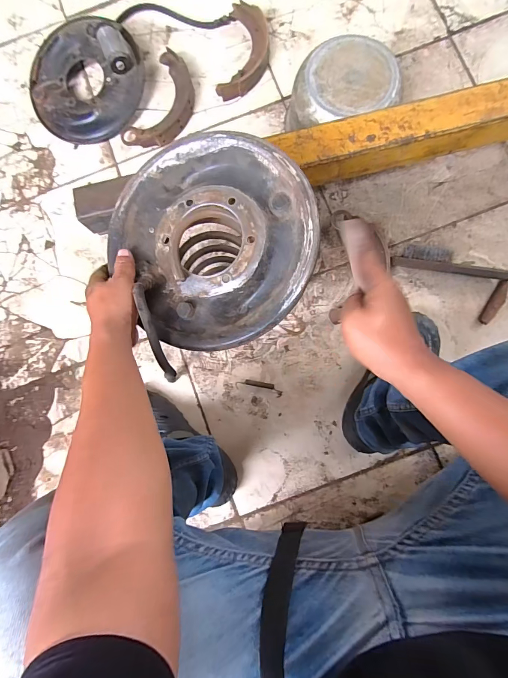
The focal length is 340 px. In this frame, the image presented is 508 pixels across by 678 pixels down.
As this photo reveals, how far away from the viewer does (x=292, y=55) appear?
2.477ft

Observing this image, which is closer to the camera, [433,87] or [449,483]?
[449,483]

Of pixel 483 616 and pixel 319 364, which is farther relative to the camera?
pixel 319 364

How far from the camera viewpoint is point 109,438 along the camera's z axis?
0.937 feet

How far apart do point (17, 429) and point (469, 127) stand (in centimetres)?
102.9

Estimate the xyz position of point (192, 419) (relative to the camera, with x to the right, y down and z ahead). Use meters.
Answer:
(-0.126, 0.165, 0.696)

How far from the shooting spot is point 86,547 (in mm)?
229

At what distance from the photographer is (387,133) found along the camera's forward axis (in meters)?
0.56

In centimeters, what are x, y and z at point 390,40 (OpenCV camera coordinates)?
(29.8, -65.3, 74.1)

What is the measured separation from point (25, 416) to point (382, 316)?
76.4cm

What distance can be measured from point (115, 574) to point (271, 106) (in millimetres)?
862

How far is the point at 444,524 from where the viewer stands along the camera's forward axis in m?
0.31

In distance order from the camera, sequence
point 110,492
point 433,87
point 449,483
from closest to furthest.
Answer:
point 110,492, point 449,483, point 433,87

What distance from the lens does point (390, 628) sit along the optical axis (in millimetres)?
283

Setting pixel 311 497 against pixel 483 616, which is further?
pixel 311 497

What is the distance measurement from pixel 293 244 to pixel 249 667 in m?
0.41

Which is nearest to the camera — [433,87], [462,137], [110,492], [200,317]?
[110,492]

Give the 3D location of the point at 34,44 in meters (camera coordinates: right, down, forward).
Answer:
(-0.513, -0.687, 0.790)

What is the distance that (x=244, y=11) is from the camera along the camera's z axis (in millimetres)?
742

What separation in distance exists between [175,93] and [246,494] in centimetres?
87.1

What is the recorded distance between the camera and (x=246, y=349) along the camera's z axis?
708 mm

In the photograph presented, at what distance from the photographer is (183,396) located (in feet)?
2.30

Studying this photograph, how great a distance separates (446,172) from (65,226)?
0.84 m
